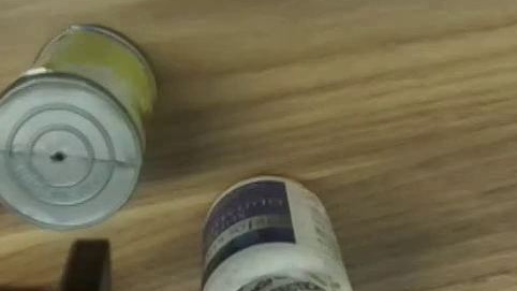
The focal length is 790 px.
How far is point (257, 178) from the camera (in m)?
0.28
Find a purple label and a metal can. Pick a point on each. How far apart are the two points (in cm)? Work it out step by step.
Purple label: pixel (259, 231), depth ≈ 24.0 cm
Metal can: pixel (61, 151), depth ≈ 21.5 cm
Offset in the image plane ≈ 6.1 cm
Depth offset = 24.0 - 21.5 = 2.5 cm
Distance = sqrt(offset in the image plane^2 + depth offset^2) = sqrt(6.1^2 + 2.5^2) = 6.6 cm
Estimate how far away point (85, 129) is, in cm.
21.3
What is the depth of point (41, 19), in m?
0.27
